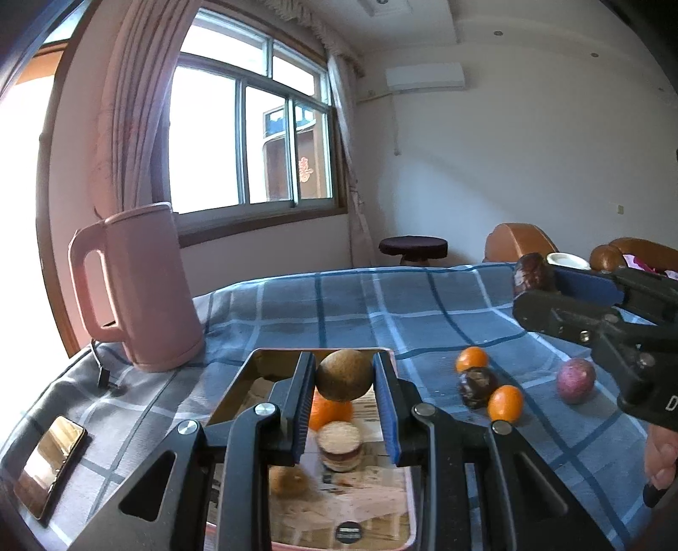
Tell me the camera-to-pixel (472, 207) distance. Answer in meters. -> 2.204 m
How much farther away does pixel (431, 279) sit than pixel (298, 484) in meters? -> 0.322 m
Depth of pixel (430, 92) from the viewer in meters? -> 1.927 m
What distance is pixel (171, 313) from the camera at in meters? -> 0.309 m
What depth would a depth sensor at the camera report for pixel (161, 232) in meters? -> 0.287 m
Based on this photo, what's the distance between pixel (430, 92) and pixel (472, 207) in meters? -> 1.268 m
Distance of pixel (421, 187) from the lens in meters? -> 2.367 m
